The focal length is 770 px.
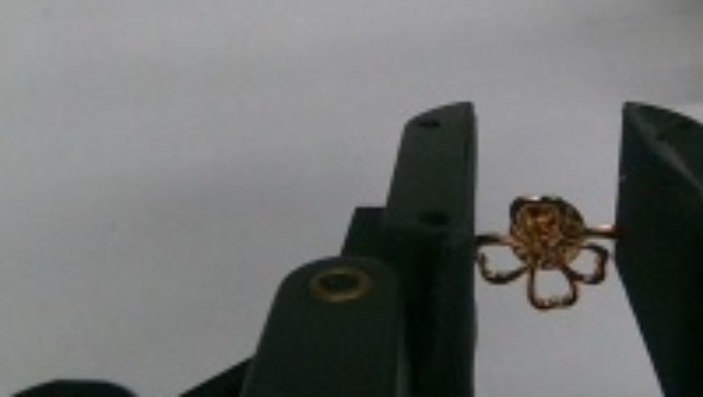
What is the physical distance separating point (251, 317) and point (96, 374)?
0.100 feet

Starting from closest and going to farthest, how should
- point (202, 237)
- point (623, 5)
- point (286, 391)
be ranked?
point (286, 391) → point (202, 237) → point (623, 5)

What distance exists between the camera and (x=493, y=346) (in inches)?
6.57

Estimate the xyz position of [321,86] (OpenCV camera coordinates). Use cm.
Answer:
(-0.6, -2.7, 18.6)

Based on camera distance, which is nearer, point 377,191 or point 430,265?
point 430,265

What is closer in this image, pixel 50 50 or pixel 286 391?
pixel 286 391

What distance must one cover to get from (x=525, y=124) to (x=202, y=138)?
76mm

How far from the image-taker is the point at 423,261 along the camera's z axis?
8.2 centimetres

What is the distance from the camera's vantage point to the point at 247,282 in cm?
16.9

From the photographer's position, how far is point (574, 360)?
0.17m

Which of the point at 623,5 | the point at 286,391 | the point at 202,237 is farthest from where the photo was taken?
the point at 623,5

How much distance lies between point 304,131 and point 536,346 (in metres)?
0.07

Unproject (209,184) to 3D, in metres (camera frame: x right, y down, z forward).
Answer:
(-0.030, -0.003, 0.176)

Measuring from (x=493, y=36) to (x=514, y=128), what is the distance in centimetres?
2.6

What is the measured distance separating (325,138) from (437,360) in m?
0.10

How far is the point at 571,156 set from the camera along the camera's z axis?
0.600 feet

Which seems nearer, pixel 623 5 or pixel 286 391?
pixel 286 391

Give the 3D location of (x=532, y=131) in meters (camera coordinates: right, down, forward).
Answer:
(0.045, -0.017, 0.185)

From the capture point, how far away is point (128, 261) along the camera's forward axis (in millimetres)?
170

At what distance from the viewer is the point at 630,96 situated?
190mm

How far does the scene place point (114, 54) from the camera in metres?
0.18

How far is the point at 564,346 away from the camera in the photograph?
6.59 inches

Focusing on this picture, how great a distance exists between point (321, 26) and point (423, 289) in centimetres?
12.1
